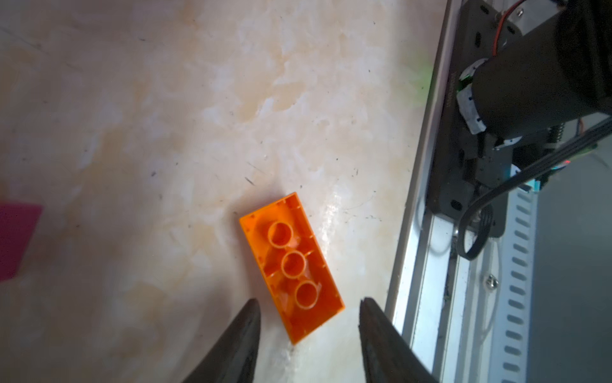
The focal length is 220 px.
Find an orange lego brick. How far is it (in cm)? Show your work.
Pixel: (277, 229)
Edge pixels: (265, 281), (322, 256)
Size in pixels = √((322 − 265)² + (281 − 256)²) = 62 px
True size ≈ 3.2 cm
Depth = focal length × true size / size in pixels = 220 × 3.2 / 62 = 11.4 cm
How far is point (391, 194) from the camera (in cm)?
15.7
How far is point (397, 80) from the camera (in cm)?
17.2
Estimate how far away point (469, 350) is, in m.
0.154
